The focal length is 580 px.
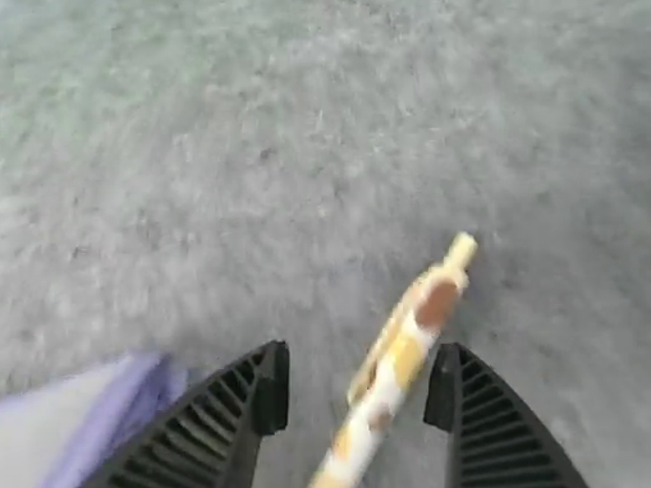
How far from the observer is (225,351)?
0.186 m

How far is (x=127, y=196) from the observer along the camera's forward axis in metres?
0.210

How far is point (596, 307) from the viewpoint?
0.155m

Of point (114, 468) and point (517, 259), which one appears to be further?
point (517, 259)

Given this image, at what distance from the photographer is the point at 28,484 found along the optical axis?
192 millimetres

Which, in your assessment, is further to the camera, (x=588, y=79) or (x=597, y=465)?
(x=588, y=79)

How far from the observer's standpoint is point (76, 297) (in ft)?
0.682

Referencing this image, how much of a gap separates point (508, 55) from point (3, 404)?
20.7cm

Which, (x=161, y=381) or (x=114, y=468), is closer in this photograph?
(x=114, y=468)

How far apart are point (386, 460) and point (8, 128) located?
0.633 ft

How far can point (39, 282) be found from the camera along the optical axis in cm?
21.4

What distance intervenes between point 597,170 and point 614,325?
4.4cm

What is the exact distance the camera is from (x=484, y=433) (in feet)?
0.323

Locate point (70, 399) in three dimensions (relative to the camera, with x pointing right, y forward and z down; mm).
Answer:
(-86, 195, 53)

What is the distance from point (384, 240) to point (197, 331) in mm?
69

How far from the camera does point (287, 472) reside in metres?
0.171

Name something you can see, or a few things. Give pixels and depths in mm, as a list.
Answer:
- pen (409, 323): 158 mm

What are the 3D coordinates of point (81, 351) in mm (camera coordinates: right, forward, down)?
(-85, 203, 38)
